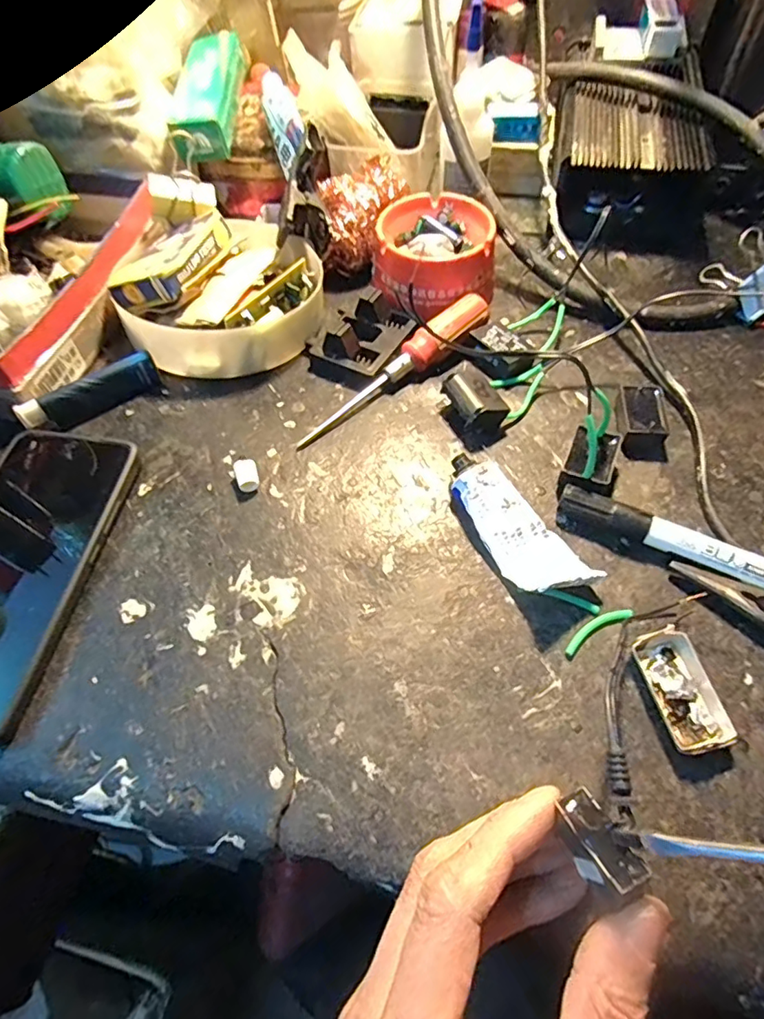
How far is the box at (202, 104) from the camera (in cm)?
40.2
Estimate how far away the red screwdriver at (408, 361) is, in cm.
33.5
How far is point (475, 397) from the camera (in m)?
0.310
